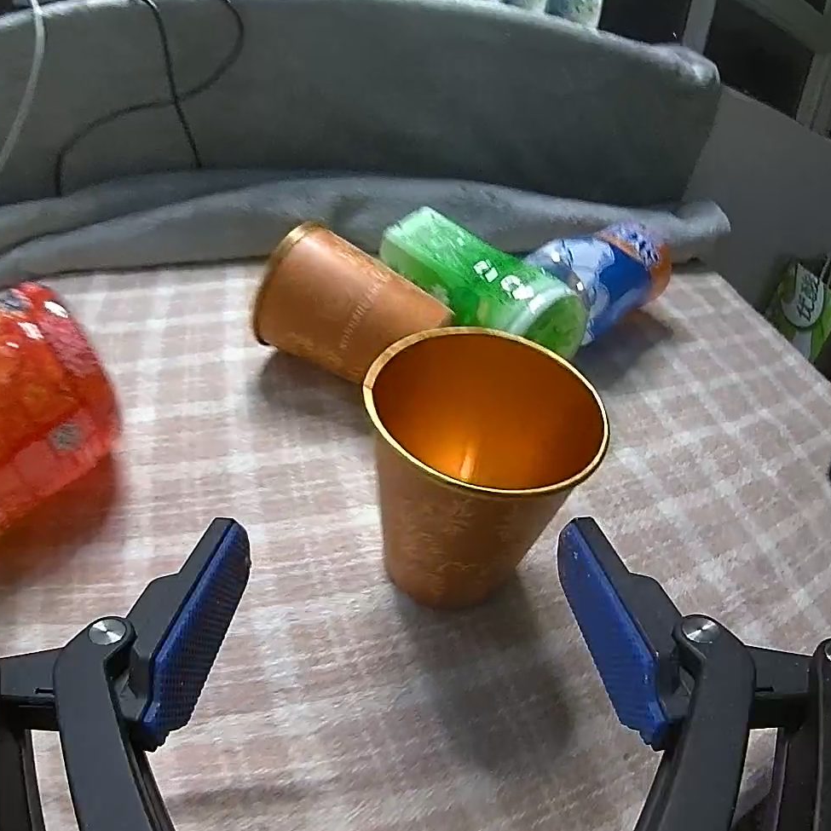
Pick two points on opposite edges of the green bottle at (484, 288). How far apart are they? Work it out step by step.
Real size ≈ 12.7 cm
Edge pixels: (384, 233), (580, 342)
Apparent size = √((580 - 384)² + (342 - 233)²) = 224 px
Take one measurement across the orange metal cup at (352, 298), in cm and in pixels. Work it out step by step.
Real size ≈ 5.7 cm
Edge pixels: (313, 362), (377, 261)
Apparent size = √((377 - 313)² + (362 - 261)²) = 120 px
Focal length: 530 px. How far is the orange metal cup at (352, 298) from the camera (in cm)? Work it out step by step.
Depth = focal length · real size / apparent size = 530 · 5.7 / 120 = 25.2 cm
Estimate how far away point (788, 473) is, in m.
0.256
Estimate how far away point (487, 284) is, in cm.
25.8
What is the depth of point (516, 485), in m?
0.189
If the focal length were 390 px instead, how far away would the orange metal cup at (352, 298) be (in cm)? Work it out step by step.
Depth = focal length · real size / apparent size = 390 · 5.7 / 120 = 18.5 cm
